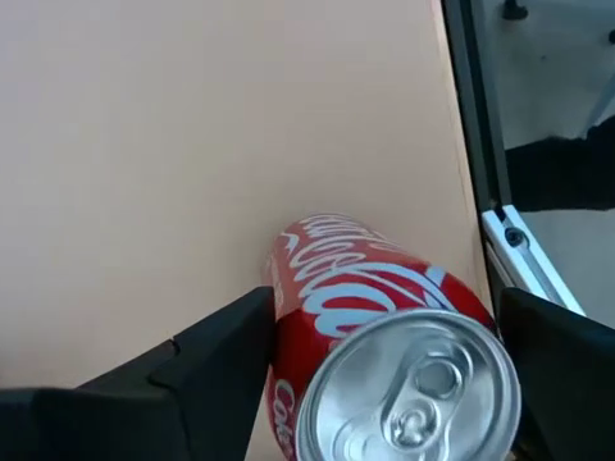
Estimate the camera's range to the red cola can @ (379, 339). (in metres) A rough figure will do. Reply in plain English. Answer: From the lens, the red cola can @ (379, 339) is about 0.08 m away.
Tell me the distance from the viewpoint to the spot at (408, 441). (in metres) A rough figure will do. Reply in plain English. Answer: Looking through the camera, the spot at (408, 441) is about 0.08 m away.
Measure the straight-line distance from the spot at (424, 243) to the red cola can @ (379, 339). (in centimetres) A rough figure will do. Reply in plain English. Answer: The vector from the spot at (424, 243) to the red cola can @ (379, 339) has a length of 14 cm.
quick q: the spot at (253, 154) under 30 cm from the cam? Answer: Yes.
